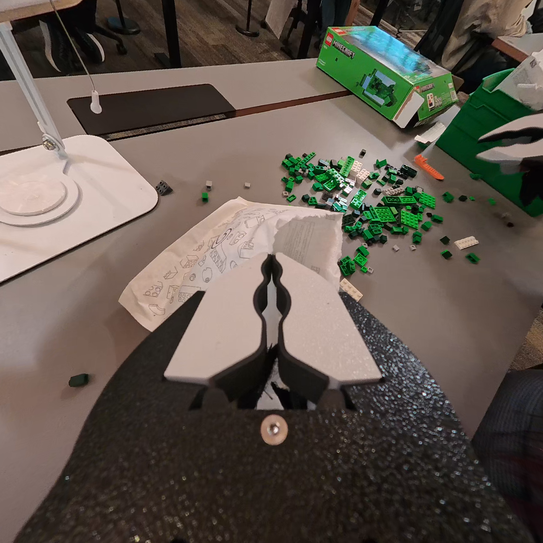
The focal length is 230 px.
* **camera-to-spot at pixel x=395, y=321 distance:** 0.298 metres
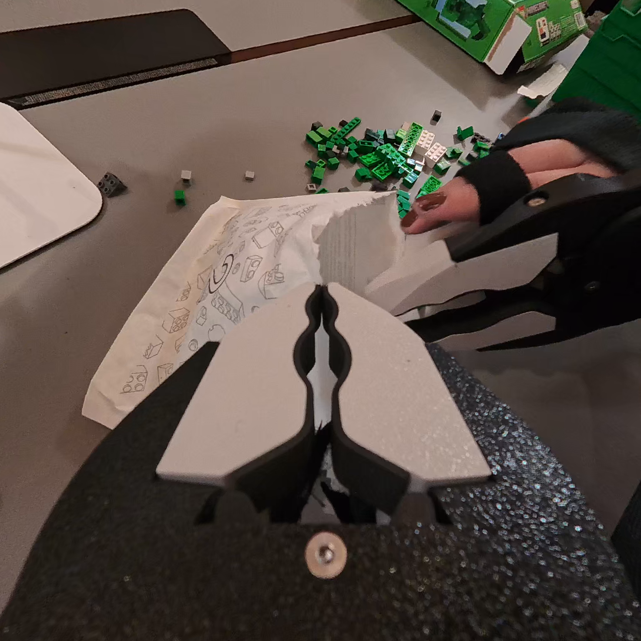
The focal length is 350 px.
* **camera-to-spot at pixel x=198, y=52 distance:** 0.403 metres
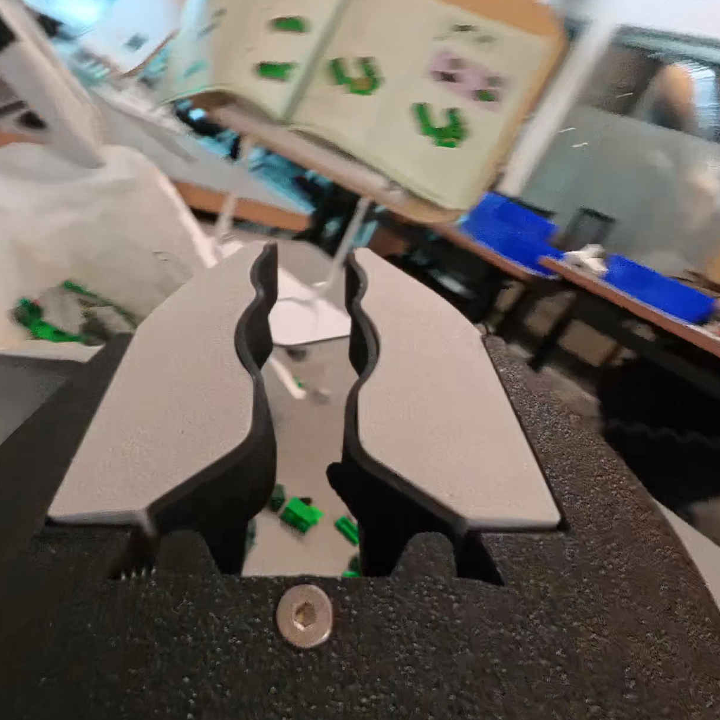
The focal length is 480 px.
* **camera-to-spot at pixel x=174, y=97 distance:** 0.405 metres
